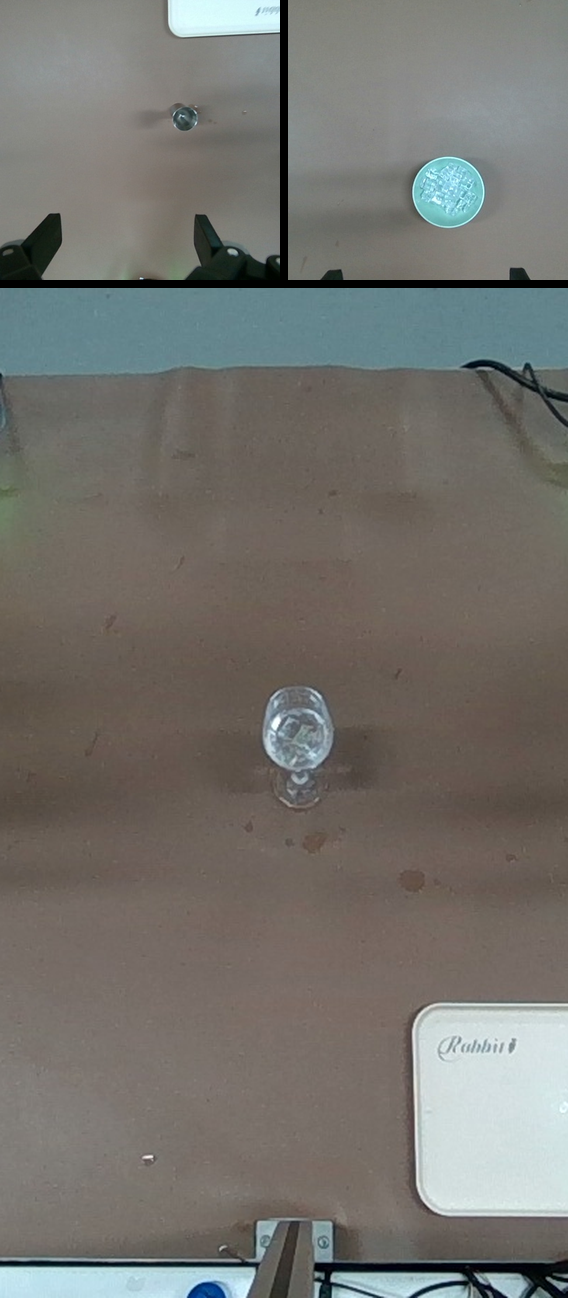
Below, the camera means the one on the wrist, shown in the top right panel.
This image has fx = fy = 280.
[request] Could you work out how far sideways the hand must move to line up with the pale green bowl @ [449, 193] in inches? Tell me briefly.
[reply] Close to 0.9 in right.
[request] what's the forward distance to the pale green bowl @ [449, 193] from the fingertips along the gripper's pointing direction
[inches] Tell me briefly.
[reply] I'd say 15.3 in.
